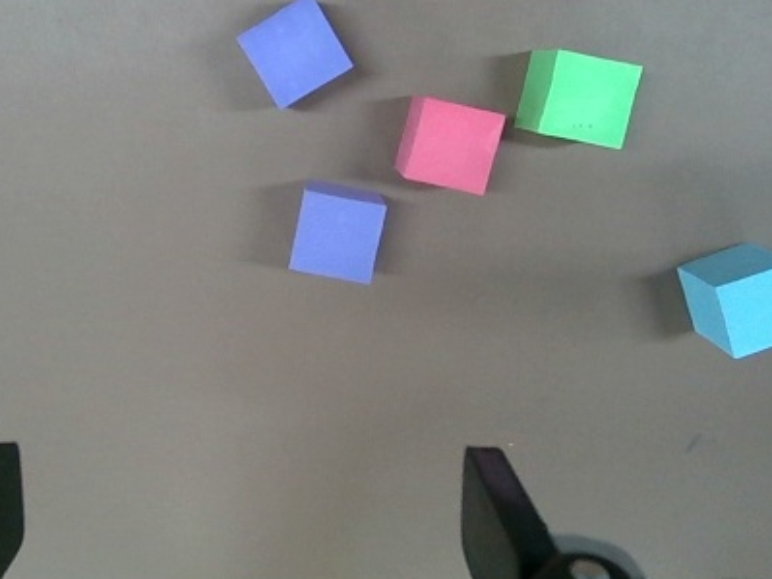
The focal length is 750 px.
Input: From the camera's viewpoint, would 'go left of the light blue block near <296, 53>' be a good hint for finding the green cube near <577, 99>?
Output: No.
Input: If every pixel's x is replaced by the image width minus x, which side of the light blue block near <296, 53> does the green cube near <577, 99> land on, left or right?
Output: Left.
